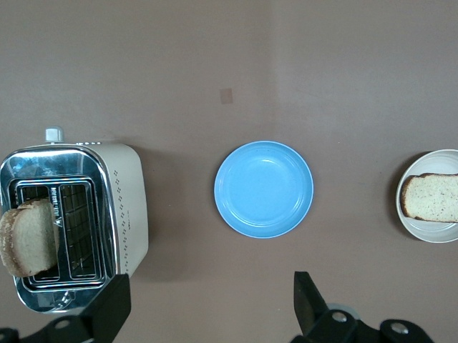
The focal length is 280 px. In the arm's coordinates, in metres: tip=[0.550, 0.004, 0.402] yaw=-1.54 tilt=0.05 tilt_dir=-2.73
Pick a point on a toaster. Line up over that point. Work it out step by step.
Toaster: at (91, 180)
Spot straight below the gripper: (222, 178)
Error right in the picture ~ -0.179 m
Error up in the picture ~ 0.028 m
Picture right, in the arm's axes = (cos(yaw), sin(yaw)) = (cos(-1.54), sin(-1.54)) = (0.031, -1.000)
Picture up, in the arm's axes = (-sin(yaw), cos(yaw)) = (1.000, 0.031)
Move = error right * picture right + error up * picture up = -0.179 * (0.031, -1.000) + 0.028 * (1.000, 0.031) = (0.022, 0.180) m
New position = tip + move = (0.550, 0.004) + (0.022, 0.180) = (0.572, 0.184) m
Length of the move = sqrt(0.022**2 + 0.180**2) = 0.181 m
Lined up before moving (within 0.02 m)? 0.181 >= 0.02, so no
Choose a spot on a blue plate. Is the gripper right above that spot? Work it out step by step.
Blue plate: at (262, 182)
Spot straight below the gripper: (222, 178)
Error right in the picture ~ 0.083 m
Error up in the picture ~ -0.012 m
Picture right, in the arm's axes = (cos(yaw), sin(yaw)) = (cos(-1.54), sin(-1.54)) = (0.031, -1.000)
Picture up, in the arm's axes = (-sin(yaw), cos(yaw)) = (1.000, 0.031)
Move = error right * picture right + error up * picture up = 0.083 * (0.031, -1.000) + (-0.012) * (1.000, 0.031) = (-0.009, -0.083) m
New position = tip + move = (0.550, 0.004) + (-0.009, -0.083) = (0.541, -0.079) m
Length of the move = sqrt((-0.009)**2 + (-0.083)**2) = 0.083 m
Lined up (within 0.02 m)? 0.083 >= 0.02, so no
